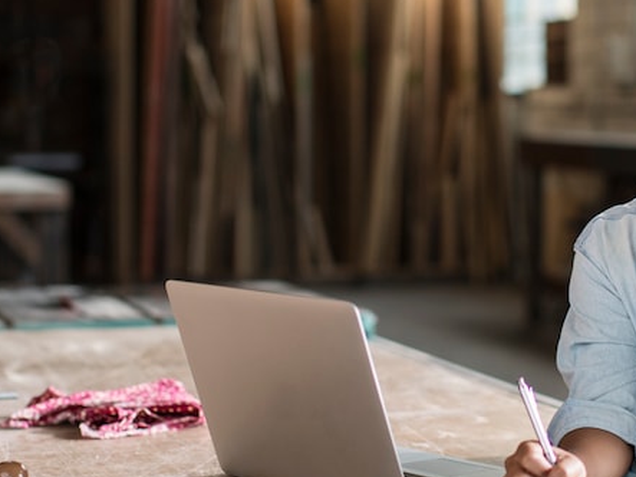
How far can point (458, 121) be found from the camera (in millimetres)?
9829

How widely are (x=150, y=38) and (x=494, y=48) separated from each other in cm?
219

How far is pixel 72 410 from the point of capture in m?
2.50

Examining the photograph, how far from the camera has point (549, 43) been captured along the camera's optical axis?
30.6ft

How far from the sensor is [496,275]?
33.0 ft

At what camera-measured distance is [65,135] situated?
10592mm

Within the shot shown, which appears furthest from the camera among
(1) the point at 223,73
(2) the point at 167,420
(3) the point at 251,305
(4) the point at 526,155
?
(1) the point at 223,73

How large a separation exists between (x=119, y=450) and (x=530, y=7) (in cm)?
842

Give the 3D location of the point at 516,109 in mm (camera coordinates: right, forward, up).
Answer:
(1328, 10321, 862)

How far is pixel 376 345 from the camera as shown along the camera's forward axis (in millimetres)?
3187

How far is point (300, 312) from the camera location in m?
1.87

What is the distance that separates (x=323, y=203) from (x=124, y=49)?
1629 millimetres

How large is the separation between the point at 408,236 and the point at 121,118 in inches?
79.0

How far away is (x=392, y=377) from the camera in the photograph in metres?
2.83

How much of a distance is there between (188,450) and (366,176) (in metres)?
7.75

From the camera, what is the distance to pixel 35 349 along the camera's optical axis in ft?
10.4

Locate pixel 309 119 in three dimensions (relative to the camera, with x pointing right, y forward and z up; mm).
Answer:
(-54, 9991, 763)

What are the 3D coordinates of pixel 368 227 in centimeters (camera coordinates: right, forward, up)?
(32, 993, 7)

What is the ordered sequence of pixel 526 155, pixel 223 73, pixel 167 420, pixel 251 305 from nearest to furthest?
pixel 251 305 → pixel 167 420 → pixel 526 155 → pixel 223 73

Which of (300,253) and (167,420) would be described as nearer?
(167,420)

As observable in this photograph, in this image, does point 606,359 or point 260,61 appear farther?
point 260,61

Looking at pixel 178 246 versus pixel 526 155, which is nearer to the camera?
pixel 526 155

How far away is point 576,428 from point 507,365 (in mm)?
4784
